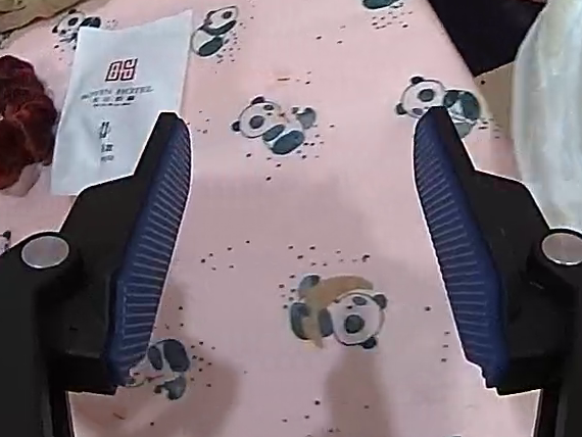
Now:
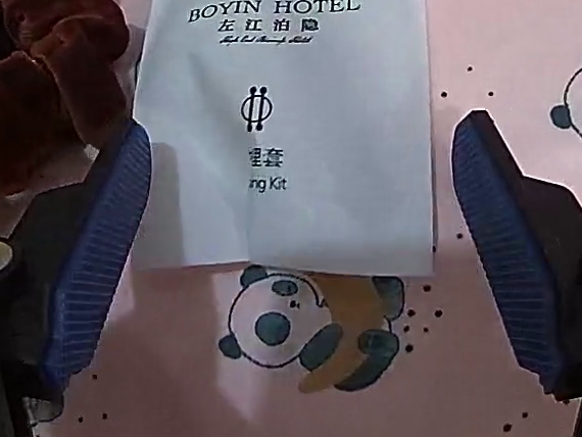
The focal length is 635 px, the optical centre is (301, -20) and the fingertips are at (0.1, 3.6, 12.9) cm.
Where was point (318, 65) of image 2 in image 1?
[132, 116]
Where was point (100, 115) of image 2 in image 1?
[42, 145]
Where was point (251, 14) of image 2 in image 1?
[106, 95]
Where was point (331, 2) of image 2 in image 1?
[141, 88]
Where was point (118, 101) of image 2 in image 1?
[50, 139]
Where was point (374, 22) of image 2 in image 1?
[159, 96]
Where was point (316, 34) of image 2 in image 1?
[132, 102]
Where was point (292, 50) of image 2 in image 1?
[122, 109]
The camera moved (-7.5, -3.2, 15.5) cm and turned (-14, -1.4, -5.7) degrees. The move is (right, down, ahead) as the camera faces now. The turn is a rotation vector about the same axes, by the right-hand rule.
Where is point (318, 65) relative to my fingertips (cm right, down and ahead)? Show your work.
Match in image 1: (132, 116)
Lens distortion: too large to triangulate
Estimated depth: about 13.0 cm
Right of the camera = (x - centre x) * depth / focal length = (318 - 301) * 13.0 / 635 = 0.3 cm
Down from the camera = (y - centre y) * depth / focal length = (65 - (-20)) * 13.0 / 635 = 1.7 cm
From the fingertips = (right, down, depth) - fingertips = (0.3, 1.7, 13.0) - (0.1, 3.6, 12.9) = (0.2, -1.9, 0.1) cm
Is that point where the fingertips would close? no
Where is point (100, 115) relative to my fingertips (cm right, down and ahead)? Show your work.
Match in image 1: (42, 145)
Lens distortion: too large to triangulate
Estimated depth: about 13.1 cm
Right of the camera: about -4.4 cm
Down from the camera: about 3.0 cm
From the fingertips = (right, down, depth) - fingertips = (-4.4, 3.0, 13.1) - (0.1, 3.6, 12.9) = (-4.5, -0.6, 0.2) cm
Is that point where the fingertips would close? maybe
